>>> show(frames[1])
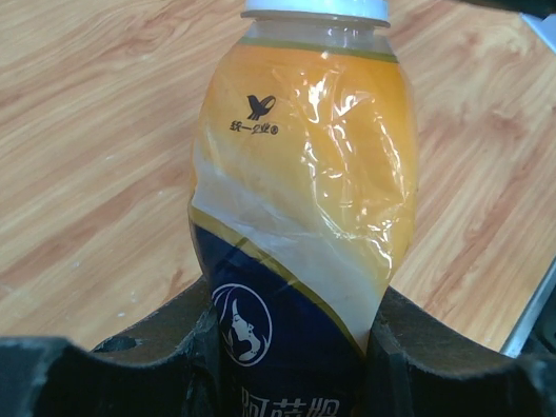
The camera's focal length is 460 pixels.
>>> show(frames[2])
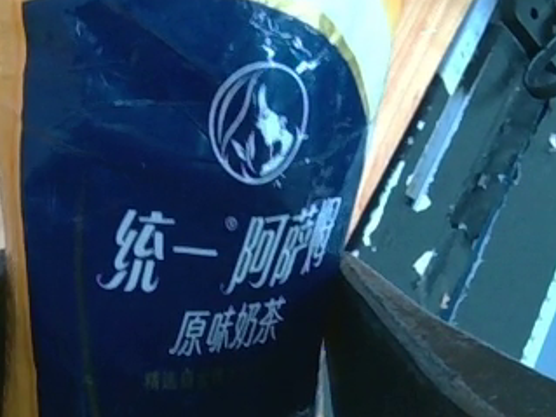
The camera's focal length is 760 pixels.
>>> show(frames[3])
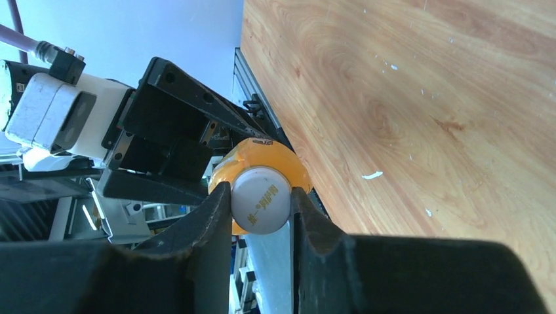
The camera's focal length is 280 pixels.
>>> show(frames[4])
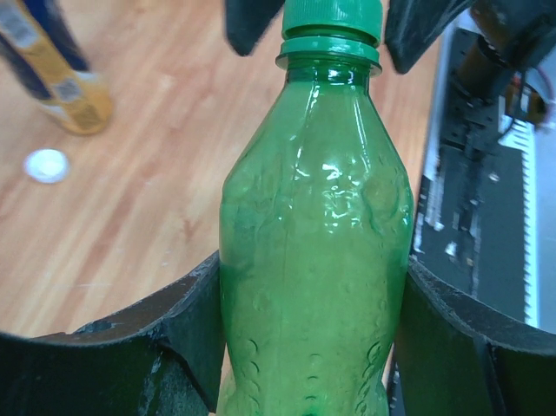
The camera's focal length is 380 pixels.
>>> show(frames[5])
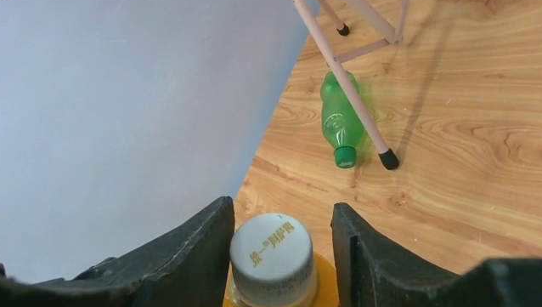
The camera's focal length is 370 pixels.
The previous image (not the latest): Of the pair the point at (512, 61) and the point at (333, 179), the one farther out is the point at (512, 61).
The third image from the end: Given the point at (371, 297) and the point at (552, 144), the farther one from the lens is the point at (552, 144).
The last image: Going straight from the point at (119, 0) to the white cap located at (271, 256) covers 69 cm.
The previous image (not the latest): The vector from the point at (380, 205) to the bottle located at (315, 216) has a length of 2 cm.
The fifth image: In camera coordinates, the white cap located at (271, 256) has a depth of 12 cm.
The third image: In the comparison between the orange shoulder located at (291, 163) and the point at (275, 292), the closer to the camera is the orange shoulder located at (291, 163).
